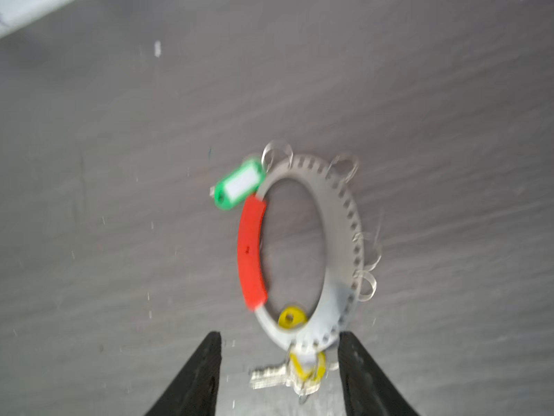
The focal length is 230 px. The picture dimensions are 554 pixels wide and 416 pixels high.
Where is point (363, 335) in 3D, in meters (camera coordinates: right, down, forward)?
(0.062, 0.085, 0.163)

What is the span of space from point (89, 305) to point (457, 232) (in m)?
0.311

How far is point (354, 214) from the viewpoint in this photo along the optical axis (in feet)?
0.574

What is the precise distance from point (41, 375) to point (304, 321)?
0.830 ft

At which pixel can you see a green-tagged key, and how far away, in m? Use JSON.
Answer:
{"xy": [239, 185], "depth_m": 0.196}

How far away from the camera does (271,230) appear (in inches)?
7.41

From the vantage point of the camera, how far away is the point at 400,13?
0.189m

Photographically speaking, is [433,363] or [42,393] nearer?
[433,363]

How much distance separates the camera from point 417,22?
0.606 ft

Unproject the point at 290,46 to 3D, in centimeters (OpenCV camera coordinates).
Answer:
(1.2, -13.3, 20.7)

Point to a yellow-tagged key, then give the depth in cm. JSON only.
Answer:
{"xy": [303, 367], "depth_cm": 16.8}

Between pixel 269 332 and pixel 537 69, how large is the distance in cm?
26.1

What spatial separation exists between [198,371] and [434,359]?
0.159 metres

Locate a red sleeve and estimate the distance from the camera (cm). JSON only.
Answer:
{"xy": [251, 252], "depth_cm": 18.1}

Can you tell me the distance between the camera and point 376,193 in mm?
174

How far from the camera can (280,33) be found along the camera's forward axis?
21.1cm

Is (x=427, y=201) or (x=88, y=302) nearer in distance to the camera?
(x=427, y=201)

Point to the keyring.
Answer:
(341, 231)

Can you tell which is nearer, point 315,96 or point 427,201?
point 427,201

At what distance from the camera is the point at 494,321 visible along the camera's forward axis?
0.483 feet

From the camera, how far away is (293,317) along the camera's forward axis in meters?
0.175
